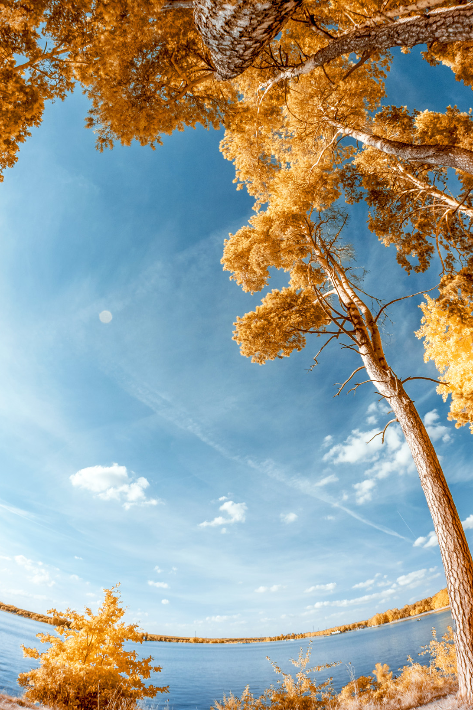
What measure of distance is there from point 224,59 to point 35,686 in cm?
1137

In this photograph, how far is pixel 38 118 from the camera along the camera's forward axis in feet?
15.0

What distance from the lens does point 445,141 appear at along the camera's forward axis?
20.7 feet

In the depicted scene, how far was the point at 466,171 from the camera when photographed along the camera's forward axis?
433 centimetres

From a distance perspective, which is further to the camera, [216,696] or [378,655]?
[378,655]

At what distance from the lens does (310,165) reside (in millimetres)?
7019

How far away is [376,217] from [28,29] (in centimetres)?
712

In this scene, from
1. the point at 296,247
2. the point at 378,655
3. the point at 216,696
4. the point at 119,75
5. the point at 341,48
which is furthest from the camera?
the point at 378,655

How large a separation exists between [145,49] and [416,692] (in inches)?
418

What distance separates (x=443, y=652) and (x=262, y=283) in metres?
11.5

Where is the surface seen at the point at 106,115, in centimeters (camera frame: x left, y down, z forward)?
(228, -423, 507)

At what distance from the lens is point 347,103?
642cm

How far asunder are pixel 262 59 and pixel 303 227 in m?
3.06

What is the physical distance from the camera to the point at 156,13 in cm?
437

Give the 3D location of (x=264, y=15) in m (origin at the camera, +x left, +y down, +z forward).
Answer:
(-0.15, -1.90, 1.62)

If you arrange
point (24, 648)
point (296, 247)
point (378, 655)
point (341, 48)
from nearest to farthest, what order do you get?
point (341, 48) < point (296, 247) < point (24, 648) < point (378, 655)

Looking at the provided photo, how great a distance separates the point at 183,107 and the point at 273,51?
6.55 feet

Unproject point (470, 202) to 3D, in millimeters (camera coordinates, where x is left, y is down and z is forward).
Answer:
(-4390, -2951, 6087)

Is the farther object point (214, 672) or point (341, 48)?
point (214, 672)

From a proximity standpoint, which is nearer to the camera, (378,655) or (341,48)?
(341,48)

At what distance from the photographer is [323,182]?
6.82 m

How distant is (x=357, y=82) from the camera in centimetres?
623

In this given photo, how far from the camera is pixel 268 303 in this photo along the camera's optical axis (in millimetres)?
6836
